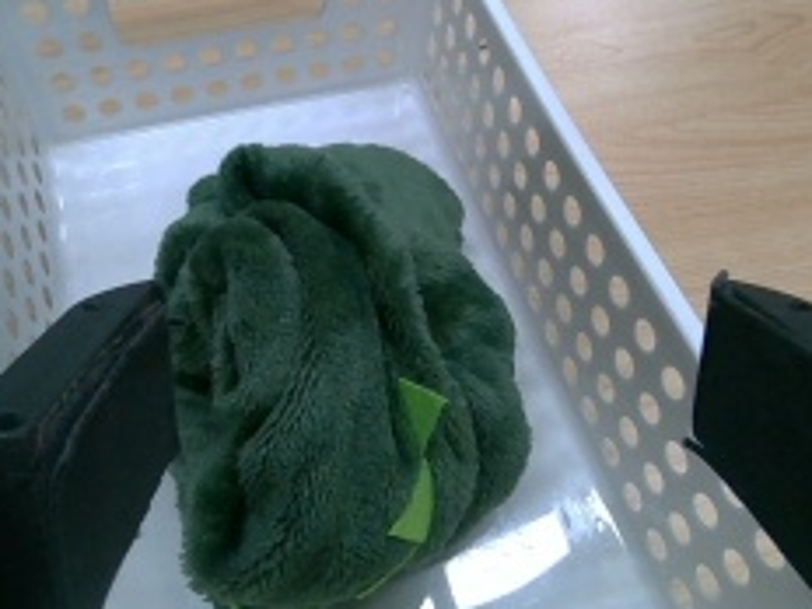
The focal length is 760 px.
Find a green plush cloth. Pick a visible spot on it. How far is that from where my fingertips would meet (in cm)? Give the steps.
Where the fingertips would meet: at (422, 334), depth ≈ 11.4 cm
Green plush cloth: at (348, 404), depth ≈ 15.2 cm
Forward = object depth − fingertip depth = 15.2 − 11.4 = 3.8 cm
Right of the fingertips ≈ -1.1 cm
Down from the fingertips ≈ 1.7 cm
Straight-line distance = √(forward² + right² + down²) = √(3.8² + (-1.1)² + 1.7²) = 4.3 cm
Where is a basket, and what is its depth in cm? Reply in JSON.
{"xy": [621, 589], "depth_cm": 21.7}
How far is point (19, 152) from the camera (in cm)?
26.0
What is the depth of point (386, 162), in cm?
25.7
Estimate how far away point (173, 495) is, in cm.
22.9
